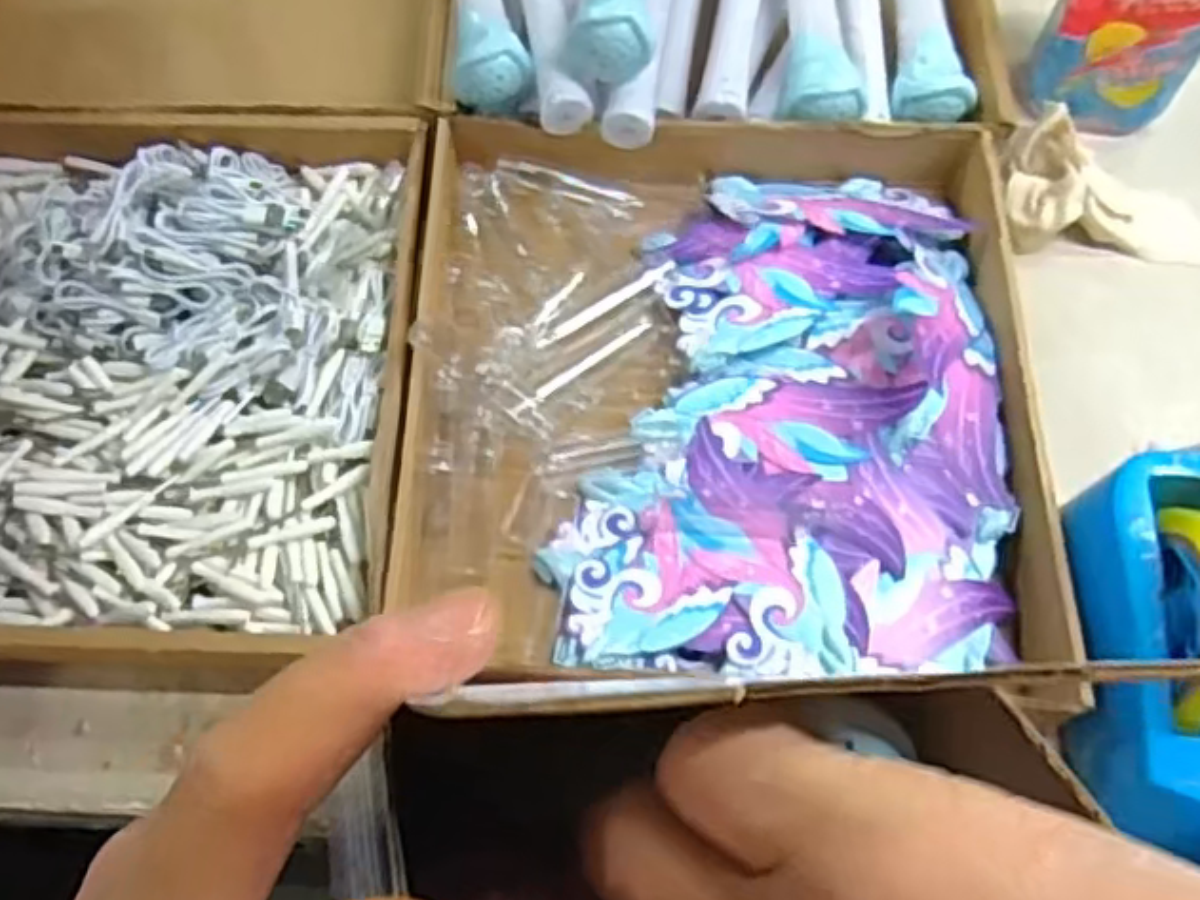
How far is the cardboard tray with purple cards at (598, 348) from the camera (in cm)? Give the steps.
Endpoints: (385, 590), (1073, 590)
Physical size ≈ 42.4 cm
Apparent size = 1073 - 385 = 688 px
Focal length ≈ 1080 px
Distance from the camera = focal length × physical size / apparent size = 1080 × 42.4 / 688 = 66.6 cm
